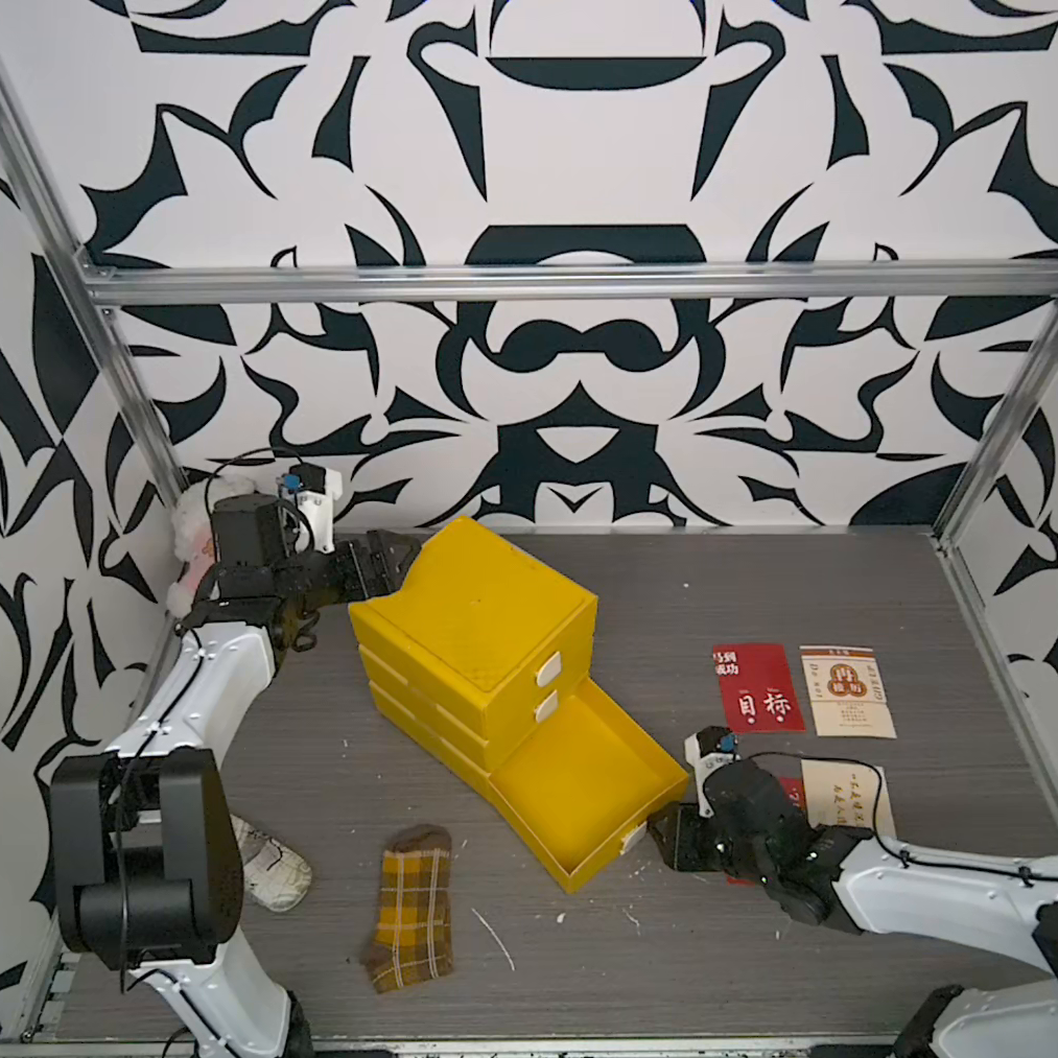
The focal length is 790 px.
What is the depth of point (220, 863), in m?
0.499
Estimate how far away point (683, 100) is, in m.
0.807
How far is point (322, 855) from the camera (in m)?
0.893
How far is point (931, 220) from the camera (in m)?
0.901
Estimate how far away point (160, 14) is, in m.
0.748
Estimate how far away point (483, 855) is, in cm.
91.0
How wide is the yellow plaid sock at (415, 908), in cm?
8.4
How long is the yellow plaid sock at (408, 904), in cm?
16.9
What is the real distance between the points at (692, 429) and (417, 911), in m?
0.738
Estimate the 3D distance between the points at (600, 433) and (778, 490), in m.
0.299
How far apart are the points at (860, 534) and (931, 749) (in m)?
0.396
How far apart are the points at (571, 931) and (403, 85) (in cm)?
89.3
